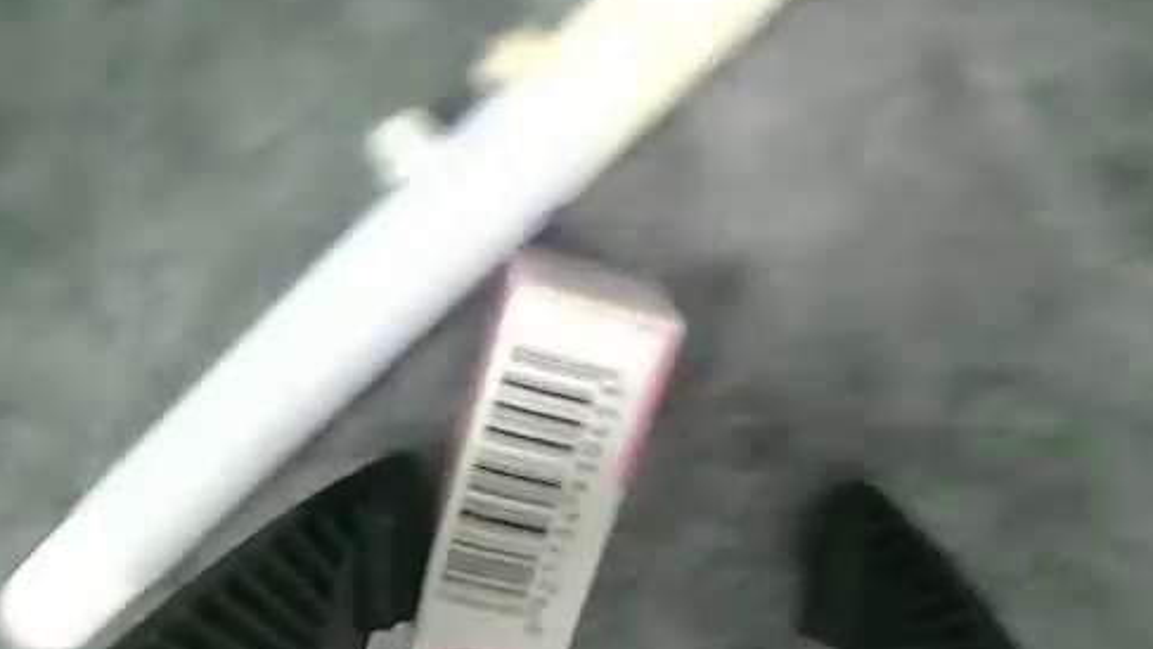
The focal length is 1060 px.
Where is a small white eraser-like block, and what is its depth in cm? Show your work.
Pixel: (588, 337)
Opposite edges: (442, 514), (599, 560)
Size in the image = √((599 - 442)² + (560 - 514)²) = 164 px
Physical size ≈ 1.6 cm
Depth = focal length × physical size / size in the image = 1060 × 1.6 / 164 = 10.3 cm
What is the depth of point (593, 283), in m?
0.101
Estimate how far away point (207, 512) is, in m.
0.112
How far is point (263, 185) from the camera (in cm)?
10.6
